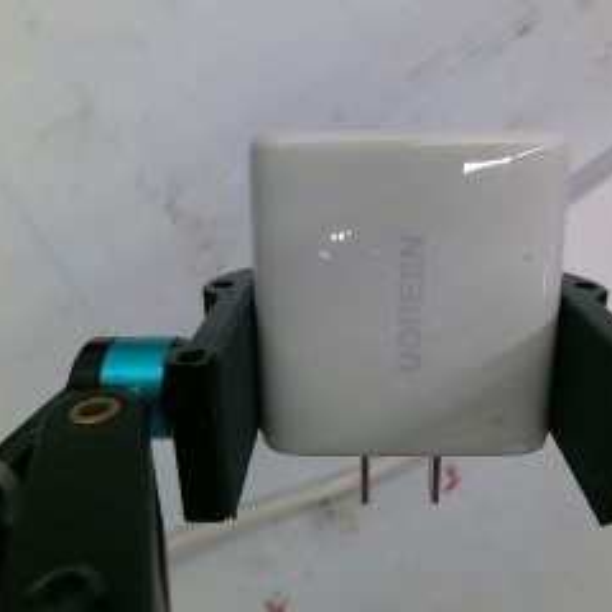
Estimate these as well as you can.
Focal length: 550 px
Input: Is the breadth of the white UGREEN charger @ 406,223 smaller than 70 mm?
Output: yes
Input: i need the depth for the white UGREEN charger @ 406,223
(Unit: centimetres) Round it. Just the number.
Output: 8
